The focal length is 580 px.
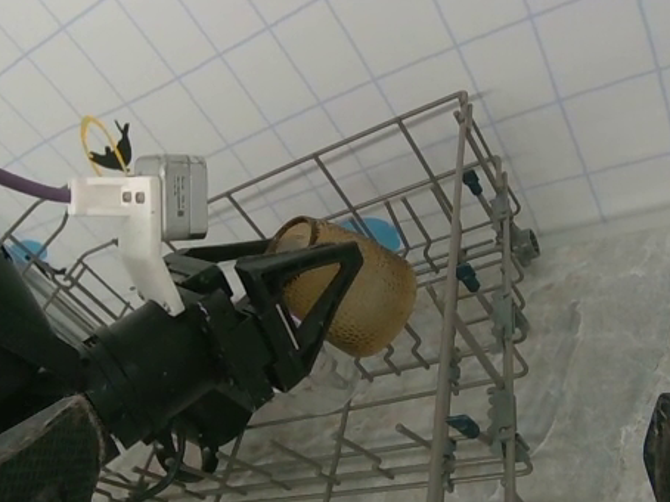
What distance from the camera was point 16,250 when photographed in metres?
0.885

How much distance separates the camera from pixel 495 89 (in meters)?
0.471

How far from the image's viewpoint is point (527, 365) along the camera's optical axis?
0.438 metres

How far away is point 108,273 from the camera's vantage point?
86.0 centimetres

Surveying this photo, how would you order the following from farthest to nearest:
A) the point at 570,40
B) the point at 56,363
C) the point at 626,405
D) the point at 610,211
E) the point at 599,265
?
the point at 610,211, the point at 599,265, the point at 570,40, the point at 626,405, the point at 56,363

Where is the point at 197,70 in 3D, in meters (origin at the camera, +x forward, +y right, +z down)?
(0.553, -0.133, -0.175)

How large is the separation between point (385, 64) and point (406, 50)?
0.022 meters

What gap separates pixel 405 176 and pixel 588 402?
0.879 feet

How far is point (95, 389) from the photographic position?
0.268m

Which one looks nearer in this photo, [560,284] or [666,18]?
[666,18]

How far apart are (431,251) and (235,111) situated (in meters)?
0.243

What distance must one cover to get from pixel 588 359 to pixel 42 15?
58.4cm

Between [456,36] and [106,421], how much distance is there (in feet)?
1.203

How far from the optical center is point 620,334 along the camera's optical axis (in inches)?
16.21

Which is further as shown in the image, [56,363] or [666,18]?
[666,18]

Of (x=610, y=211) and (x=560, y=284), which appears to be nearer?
(x=560, y=284)

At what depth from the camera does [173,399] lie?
11.28 inches

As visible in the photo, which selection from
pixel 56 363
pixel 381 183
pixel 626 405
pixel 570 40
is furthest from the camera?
pixel 381 183

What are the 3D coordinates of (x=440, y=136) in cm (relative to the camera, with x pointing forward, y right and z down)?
(51.9, 9.7, -10.5)

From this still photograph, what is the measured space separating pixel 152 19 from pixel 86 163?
9.43 inches

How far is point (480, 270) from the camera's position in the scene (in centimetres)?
50.6

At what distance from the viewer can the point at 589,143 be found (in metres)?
0.478

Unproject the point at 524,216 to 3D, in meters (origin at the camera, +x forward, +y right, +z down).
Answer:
(0.552, 0.184, -0.034)
